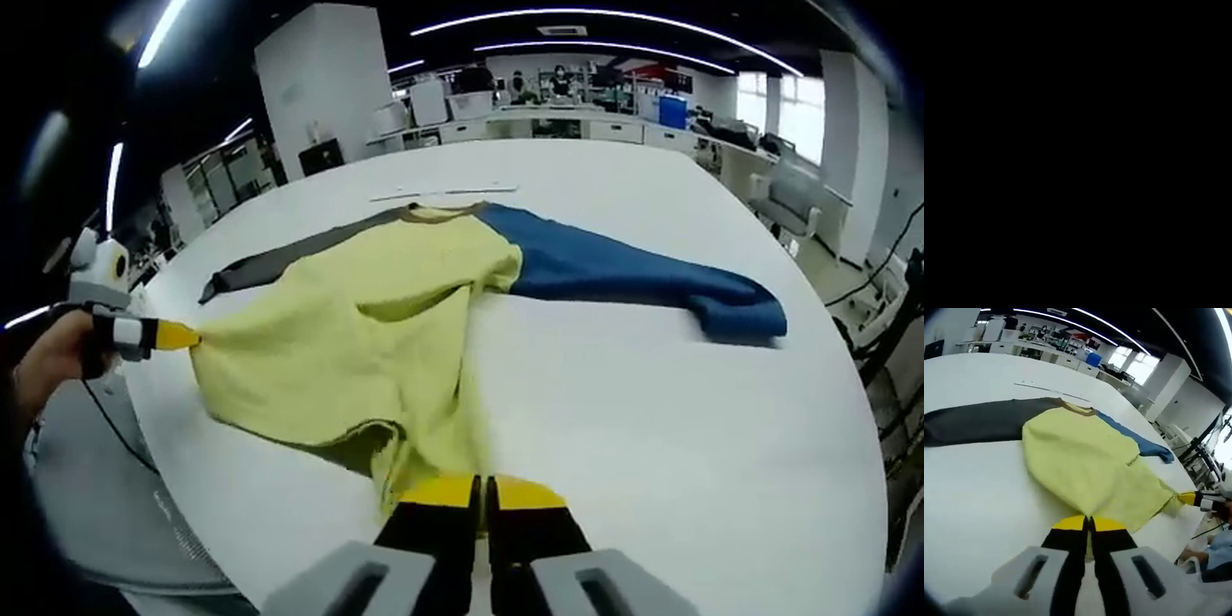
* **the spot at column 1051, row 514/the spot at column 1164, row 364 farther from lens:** the spot at column 1164, row 364
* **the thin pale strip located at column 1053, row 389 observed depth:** 0.433 m
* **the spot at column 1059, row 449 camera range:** 0.223 m
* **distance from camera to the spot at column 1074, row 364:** 1.880 m
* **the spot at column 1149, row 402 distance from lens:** 2.886 m
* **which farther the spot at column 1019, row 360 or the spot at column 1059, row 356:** the spot at column 1059, row 356
